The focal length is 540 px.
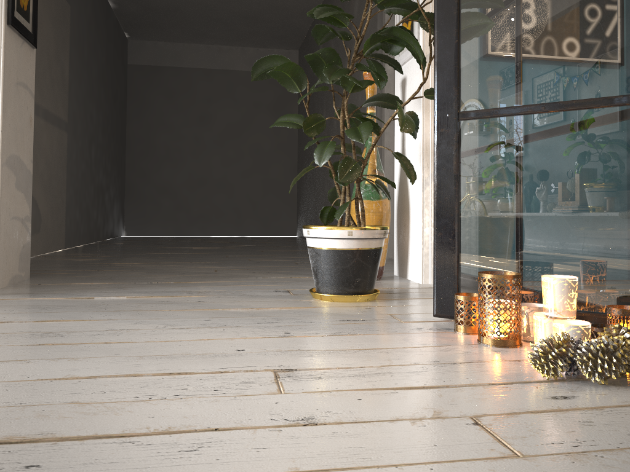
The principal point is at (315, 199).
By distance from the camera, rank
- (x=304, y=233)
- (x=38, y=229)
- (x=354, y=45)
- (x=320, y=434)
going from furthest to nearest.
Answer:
(x=354, y=45), (x=38, y=229), (x=304, y=233), (x=320, y=434)

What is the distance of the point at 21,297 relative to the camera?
214cm

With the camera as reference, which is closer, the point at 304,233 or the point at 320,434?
the point at 320,434

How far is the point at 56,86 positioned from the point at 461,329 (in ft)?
14.2

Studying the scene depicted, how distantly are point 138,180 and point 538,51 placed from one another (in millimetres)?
7470

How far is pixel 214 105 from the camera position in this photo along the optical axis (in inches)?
336

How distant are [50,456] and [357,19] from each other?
4.81 metres

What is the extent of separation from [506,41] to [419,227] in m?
1.24

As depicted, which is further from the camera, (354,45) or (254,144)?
(254,144)

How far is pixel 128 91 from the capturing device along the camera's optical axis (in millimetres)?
8303

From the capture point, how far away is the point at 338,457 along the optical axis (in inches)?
29.8

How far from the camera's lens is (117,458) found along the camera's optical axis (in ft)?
2.46

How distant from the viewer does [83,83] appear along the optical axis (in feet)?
18.5

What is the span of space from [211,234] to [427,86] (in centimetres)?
622

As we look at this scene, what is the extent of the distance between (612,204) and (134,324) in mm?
1423

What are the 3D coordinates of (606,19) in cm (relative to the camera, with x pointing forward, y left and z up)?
(152, -81, 50)

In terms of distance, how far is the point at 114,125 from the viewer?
7.31 m

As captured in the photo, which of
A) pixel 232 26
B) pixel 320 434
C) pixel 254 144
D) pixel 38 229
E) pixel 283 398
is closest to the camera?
pixel 320 434

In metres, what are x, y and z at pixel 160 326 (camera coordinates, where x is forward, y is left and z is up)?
(1.63, 0.46, -0.38)

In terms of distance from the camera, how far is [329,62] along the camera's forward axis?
7.39 ft

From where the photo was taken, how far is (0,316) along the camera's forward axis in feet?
5.77

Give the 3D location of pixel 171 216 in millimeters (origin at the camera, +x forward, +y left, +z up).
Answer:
(8360, 2197, -264)

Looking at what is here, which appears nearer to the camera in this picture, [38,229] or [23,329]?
[23,329]
